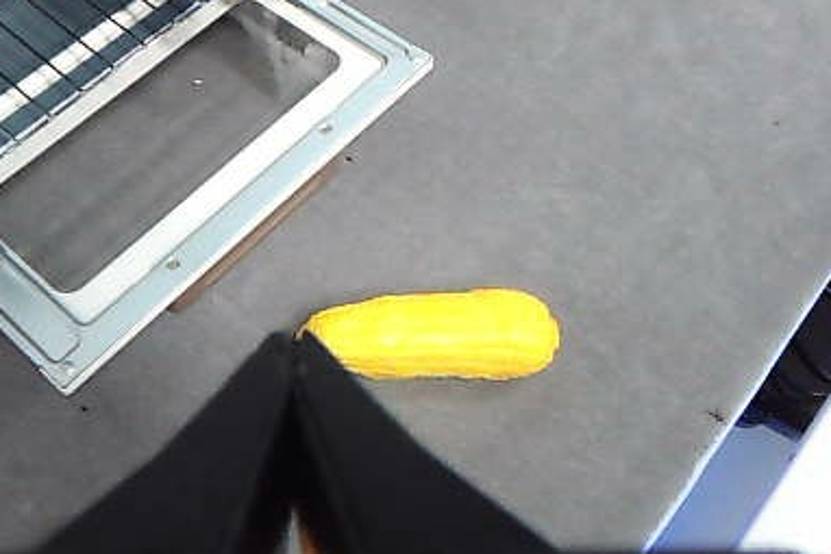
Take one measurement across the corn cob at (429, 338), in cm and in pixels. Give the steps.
Actual span: about 4.3 cm
Edges: (429, 294), (429, 379)
Span in the image = 379 - 294 = 85 px
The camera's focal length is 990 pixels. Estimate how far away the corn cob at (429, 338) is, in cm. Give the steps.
Depth = focal length * actual span / span in the image = 990 * 4.3 / 85 = 50.1 cm
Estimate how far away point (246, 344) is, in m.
0.542
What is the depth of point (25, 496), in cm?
50.1
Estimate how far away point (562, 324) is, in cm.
54.2
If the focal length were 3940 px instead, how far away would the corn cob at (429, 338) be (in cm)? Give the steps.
Depth = focal length * actual span / span in the image = 3940 * 4.3 / 85 = 199.3 cm
